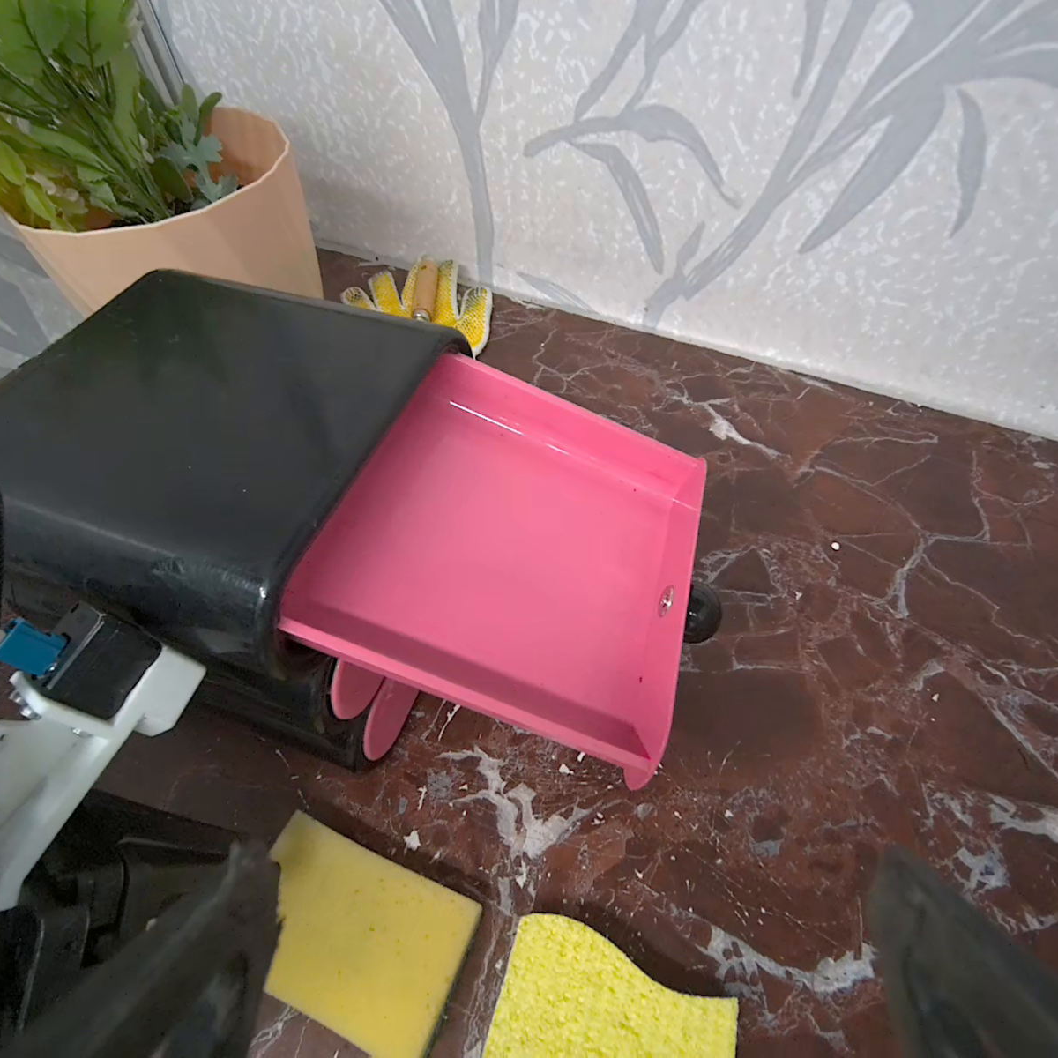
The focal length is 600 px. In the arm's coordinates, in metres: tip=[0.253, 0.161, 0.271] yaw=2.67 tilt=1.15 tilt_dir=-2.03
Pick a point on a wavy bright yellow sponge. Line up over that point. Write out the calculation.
Wavy bright yellow sponge: at (579, 1004)
Spot straight below the gripper: (588, 995)
Gap right in the picture ≈ -0.004 m
Gap up in the picture ≈ -0.003 m
Picture right, in the arm's axes = (cos(yaw), sin(yaw)) = (cos(2.67), sin(2.67)) = (-0.891, 0.454)
Picture up, in the arm's axes = (-sin(yaw), cos(yaw)) = (-0.454, -0.891)
Move = gap right × picture right + gap up × picture up = -0.004 × (-0.891, 0.454) + (-0.003) × (-0.454, -0.891) = (0.005, 0.001) m
Goal = tip + move = (0.253, 0.161) + (0.005, 0.001) = (0.258, 0.162) m
Length of the move = √(0.005² + 0.001²) = 0.005 m
Lined up before moving (within 0.02 m)? 0.005 < 0.02, so yes
